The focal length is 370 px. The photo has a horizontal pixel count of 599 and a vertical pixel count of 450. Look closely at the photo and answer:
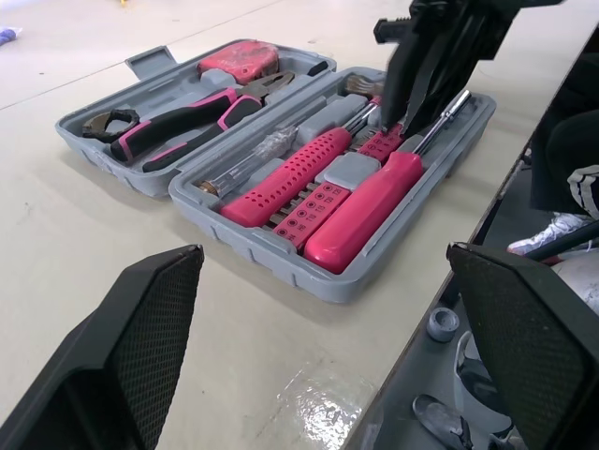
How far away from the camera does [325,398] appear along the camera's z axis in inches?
5.15

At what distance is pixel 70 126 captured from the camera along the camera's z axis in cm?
25.5

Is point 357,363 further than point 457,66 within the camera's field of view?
No

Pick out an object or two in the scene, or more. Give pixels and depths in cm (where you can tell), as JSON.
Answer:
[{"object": "pink bit rack", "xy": [314, 201], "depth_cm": 18.7}, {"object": "grey tool case", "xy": [272, 258], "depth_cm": 15.9}, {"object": "clear-handled tester", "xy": [254, 159]}, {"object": "smooth pink driver", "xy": [360, 211], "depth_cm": 17.3}, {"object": "dotted pink driver", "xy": [291, 172], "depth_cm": 20.2}]

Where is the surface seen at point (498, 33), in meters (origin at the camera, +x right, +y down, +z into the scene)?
(0.105, -0.101, 0.191)

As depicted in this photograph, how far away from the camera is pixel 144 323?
0.220 ft

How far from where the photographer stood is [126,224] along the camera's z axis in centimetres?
20.2

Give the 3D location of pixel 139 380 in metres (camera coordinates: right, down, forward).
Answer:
(-0.028, 0.027, 0.066)

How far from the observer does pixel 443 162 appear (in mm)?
206

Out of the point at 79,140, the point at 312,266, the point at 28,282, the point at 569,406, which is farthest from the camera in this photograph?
the point at 79,140

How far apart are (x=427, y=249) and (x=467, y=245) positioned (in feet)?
0.256

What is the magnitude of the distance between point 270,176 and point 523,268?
0.146m

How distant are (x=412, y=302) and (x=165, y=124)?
194 mm

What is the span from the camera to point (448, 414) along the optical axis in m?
0.755

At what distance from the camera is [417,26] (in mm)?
186

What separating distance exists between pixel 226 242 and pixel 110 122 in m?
0.161

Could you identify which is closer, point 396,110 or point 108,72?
point 396,110

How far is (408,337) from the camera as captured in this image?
14.5 centimetres
